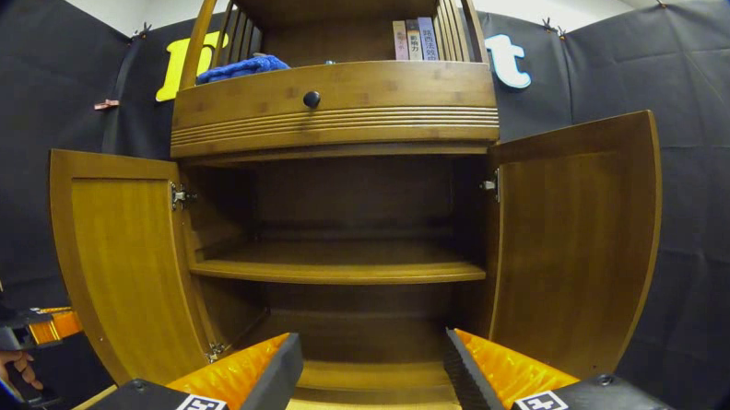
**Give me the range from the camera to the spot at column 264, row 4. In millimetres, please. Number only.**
624

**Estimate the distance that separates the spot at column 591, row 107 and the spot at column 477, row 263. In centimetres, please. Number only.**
101

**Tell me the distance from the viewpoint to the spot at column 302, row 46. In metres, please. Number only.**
0.80

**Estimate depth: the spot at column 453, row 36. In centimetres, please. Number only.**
58

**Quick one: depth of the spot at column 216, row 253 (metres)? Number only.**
0.57

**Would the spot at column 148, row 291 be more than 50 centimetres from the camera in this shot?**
no

